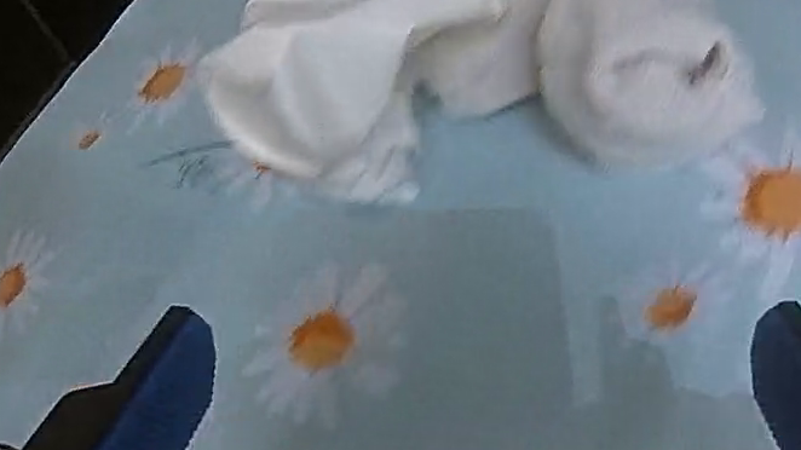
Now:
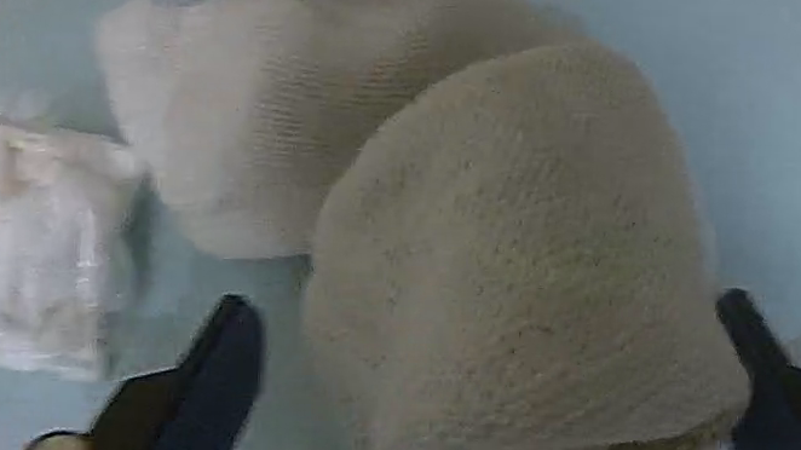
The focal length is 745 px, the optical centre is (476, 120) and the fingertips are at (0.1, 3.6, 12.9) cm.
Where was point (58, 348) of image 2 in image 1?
[396, 177]
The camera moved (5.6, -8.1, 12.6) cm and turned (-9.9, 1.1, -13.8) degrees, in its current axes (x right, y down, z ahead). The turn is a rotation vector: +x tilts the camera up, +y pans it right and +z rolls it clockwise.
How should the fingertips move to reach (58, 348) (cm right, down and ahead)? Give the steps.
Same point in image 1: (396, 177)
Lens distortion: too large to triangulate
Depth: about 13.6 cm
Right of the camera: about -9.0 cm
Down from the camera: about 4.9 cm
Offset = (right, down, depth) - fingertips = (-9.0, 4.9, 13.6) - (0.1, 3.6, 12.9) = (-9.1, 1.3, 0.7) cm
Is that point where the fingertips would close? no
